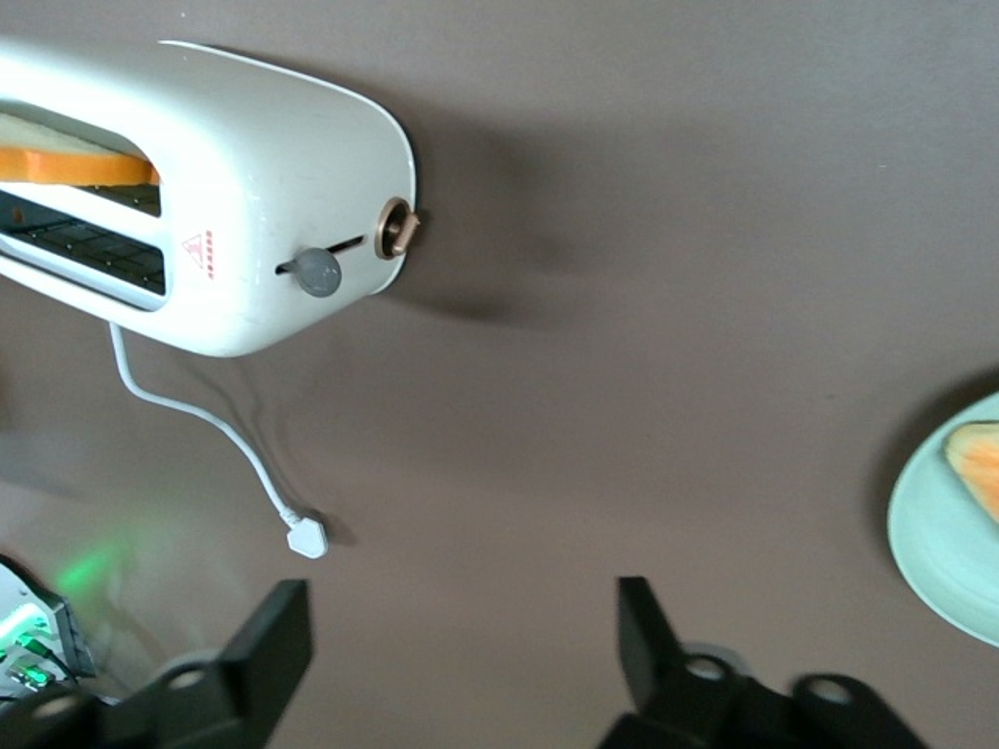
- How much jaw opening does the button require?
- 0.022 metres
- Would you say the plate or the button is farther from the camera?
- the plate
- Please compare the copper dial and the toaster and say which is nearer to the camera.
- the toaster
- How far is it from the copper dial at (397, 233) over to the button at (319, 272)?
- 0.099 metres
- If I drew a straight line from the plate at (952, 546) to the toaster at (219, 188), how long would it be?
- 0.459 metres
